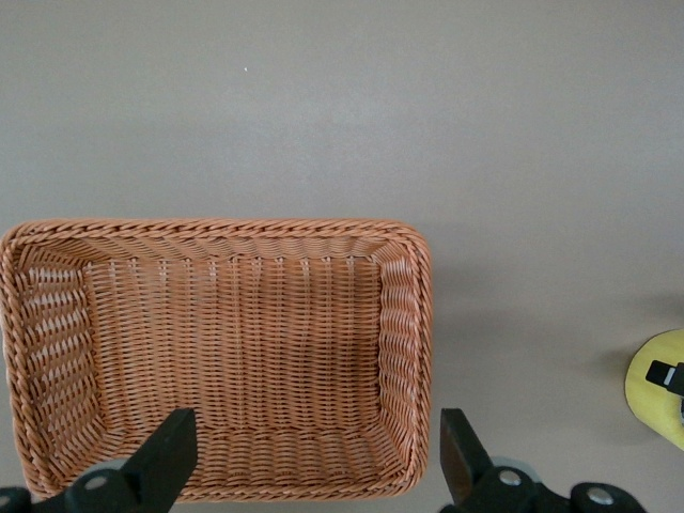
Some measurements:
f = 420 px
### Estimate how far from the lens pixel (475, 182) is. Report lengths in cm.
39.2

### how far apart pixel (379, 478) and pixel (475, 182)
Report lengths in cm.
28.6

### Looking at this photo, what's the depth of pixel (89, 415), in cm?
38.7

